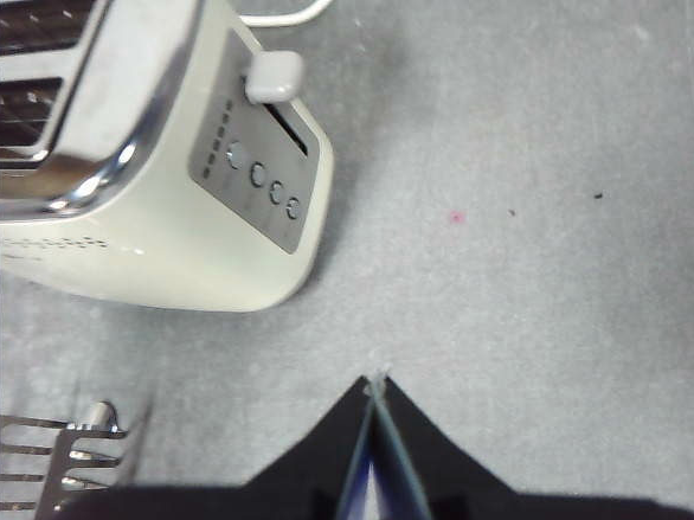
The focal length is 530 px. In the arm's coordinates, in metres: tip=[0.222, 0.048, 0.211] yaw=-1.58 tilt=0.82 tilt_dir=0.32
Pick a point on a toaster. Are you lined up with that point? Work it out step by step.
Toaster: at (165, 162)
Where the gripper would land if lowered vertically: (493, 454)
Gap right in the picture ≈ -0.108 m
Gap up in the picture ≈ 0.108 m
Picture right, in the arm's axes = (cos(yaw), sin(yaw)) = (cos(-1.58), sin(-1.58)) = (-0.009, -1.000)
Picture up, in the arm's axes = (-sin(yaw), cos(yaw)) = (1.000, -0.009)
Move = gap right × picture right + gap up × picture up = -0.108 × (-0.009, -1.000) + 0.108 × (1.000, -0.009) = (0.109, 0.107) m
New position = tip + move = (0.222, 0.048) + (0.109, 0.107) = (0.331, 0.155) m
Distance to move = √(0.109² + 0.107²) = 0.153 m
Lined up (within 0.02 m)? 0.153 ≥ 0.02, so no
